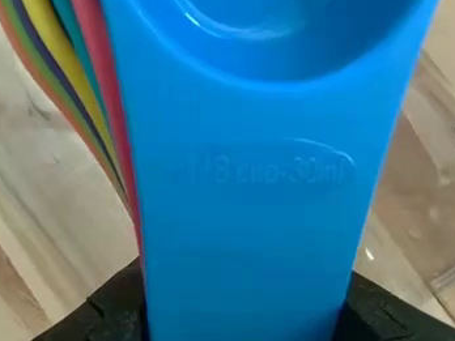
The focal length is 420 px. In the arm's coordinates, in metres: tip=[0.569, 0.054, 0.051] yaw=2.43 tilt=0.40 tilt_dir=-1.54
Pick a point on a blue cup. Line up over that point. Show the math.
Blue cup: at (264, 149)
Going straight down, the gripper lands at: (228, 262)
Gap right in the picture ≈ 0.013 m
Gap up in the picture ≈ 0.028 m
Picture right, in the arm's axes = (cos(yaw), sin(yaw)) = (cos(2.43), sin(2.43)) = (-0.757, 0.653)
Picture up, in the arm's axes = (-sin(yaw), cos(yaw)) = (-0.653, -0.757)
Move = gap right × picture right + gap up × picture up = 0.013 × (-0.757, 0.653) + 0.028 × (-0.653, -0.757) = (-0.028, -0.013) m
New position = tip + move = (0.569, 0.054) + (-0.028, -0.013) = (0.541, 0.041) m
Length of the move = √((-0.028)² + (-0.013)²) = 0.031 m
Lined up already (within 0.02 m)? 0.031 ≥ 0.02, so no
